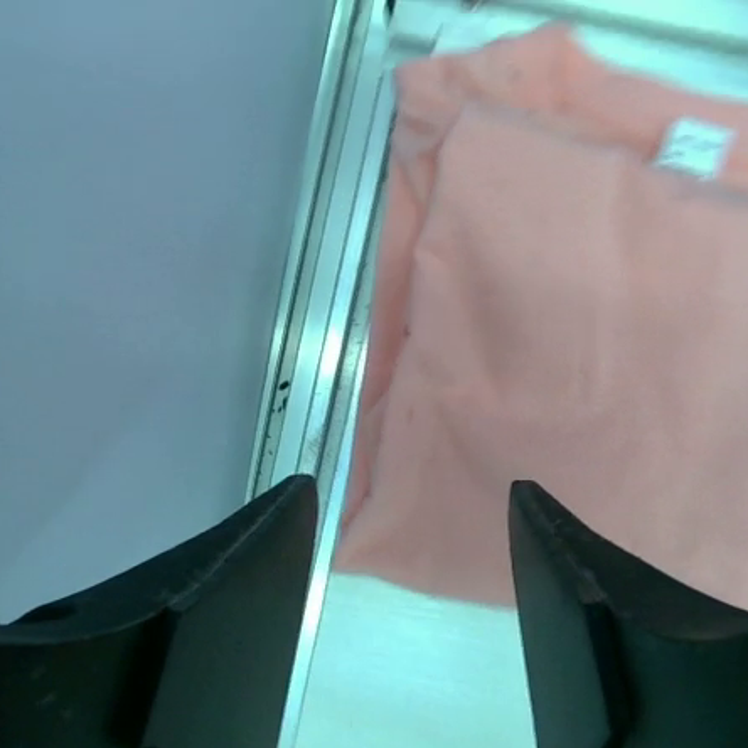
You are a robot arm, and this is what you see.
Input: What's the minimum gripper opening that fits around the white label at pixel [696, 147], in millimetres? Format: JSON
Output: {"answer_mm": 31}
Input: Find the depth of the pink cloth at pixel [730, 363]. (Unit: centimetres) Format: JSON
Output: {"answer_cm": 31.2}
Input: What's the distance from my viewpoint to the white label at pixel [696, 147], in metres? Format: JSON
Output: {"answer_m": 0.308}
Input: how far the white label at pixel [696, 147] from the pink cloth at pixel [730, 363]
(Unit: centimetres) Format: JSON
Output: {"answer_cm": 10.3}
